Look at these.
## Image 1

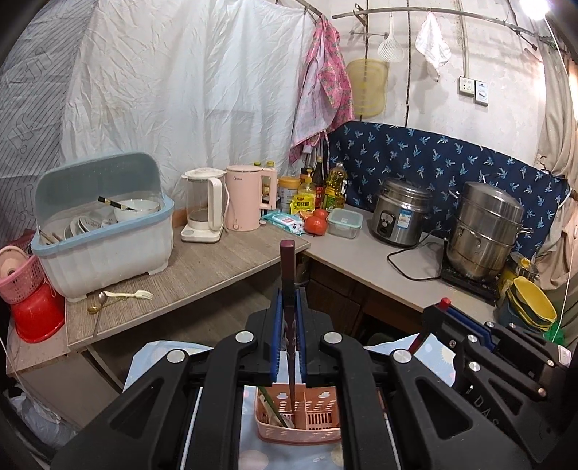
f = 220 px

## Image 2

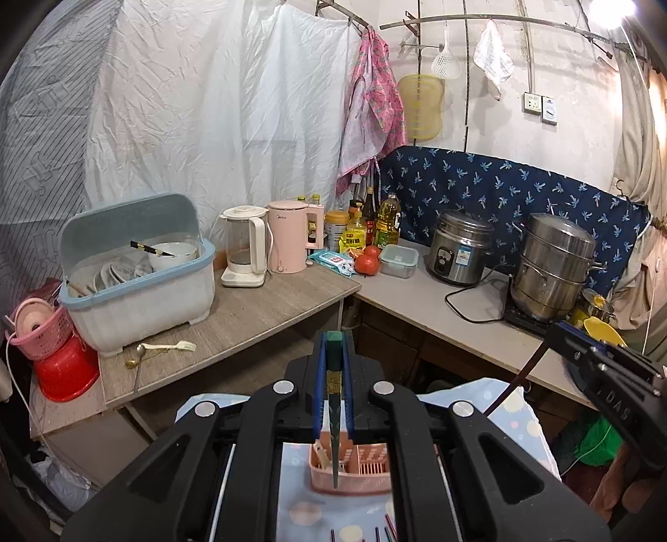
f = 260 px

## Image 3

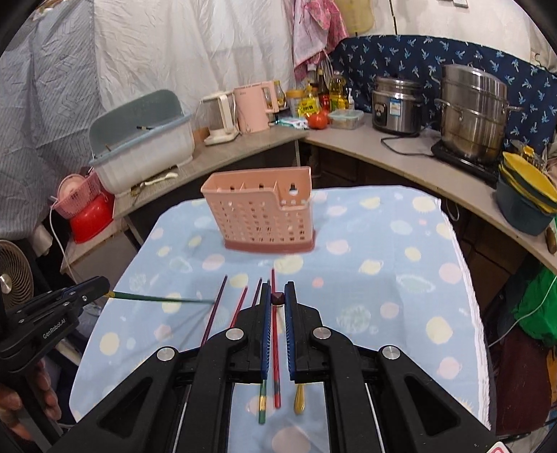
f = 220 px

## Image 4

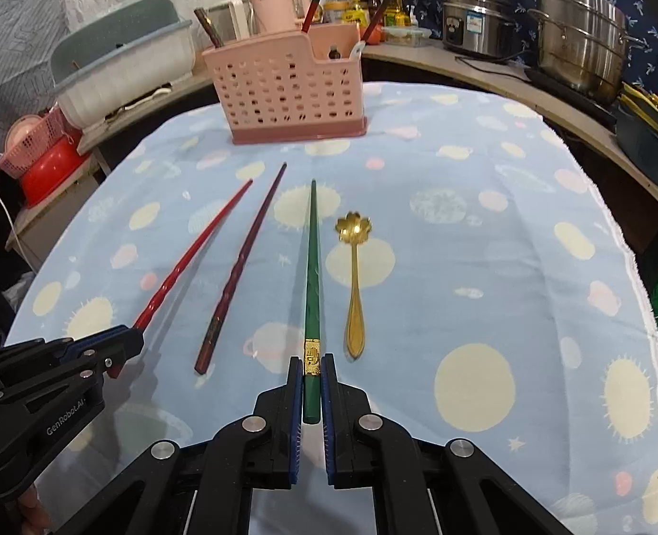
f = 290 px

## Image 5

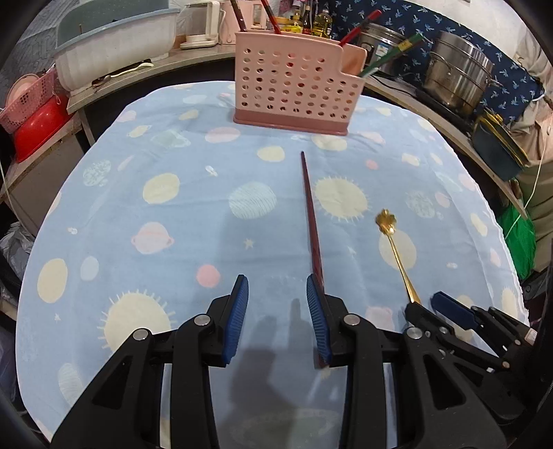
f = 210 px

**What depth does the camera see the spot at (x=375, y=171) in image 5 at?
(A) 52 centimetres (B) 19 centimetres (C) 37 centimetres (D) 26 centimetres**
D

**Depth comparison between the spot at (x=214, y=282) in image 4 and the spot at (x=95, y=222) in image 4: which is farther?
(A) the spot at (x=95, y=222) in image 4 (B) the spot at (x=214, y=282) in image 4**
A

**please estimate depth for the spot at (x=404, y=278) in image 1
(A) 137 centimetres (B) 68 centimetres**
B

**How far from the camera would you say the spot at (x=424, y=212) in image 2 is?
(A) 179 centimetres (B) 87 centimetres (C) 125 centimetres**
C

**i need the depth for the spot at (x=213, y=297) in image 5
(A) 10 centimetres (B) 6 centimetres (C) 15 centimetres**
C

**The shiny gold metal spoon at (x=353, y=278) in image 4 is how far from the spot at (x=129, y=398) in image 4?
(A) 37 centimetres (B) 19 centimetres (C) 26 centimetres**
B

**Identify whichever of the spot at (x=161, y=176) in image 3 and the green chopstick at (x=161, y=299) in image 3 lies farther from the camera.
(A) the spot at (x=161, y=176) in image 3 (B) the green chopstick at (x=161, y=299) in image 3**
A

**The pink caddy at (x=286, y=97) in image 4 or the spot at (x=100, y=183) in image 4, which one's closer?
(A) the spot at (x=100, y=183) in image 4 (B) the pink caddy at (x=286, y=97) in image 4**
B

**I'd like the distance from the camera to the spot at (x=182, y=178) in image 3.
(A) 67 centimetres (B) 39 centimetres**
A

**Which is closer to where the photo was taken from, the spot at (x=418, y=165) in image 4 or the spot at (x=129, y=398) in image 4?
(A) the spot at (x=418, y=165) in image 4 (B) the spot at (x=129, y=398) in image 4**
B

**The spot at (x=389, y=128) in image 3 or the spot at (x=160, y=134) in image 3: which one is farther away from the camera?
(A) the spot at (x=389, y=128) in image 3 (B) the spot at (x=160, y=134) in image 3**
A

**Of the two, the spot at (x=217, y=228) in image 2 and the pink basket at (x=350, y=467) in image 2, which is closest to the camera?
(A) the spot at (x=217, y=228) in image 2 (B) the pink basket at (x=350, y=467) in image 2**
B

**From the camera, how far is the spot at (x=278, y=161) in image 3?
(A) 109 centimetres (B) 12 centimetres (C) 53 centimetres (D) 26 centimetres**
A

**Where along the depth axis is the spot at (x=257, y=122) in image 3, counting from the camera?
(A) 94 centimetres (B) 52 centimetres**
A

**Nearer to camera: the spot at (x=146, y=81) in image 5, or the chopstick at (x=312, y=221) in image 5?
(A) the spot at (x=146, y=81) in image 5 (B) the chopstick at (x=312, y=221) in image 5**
B

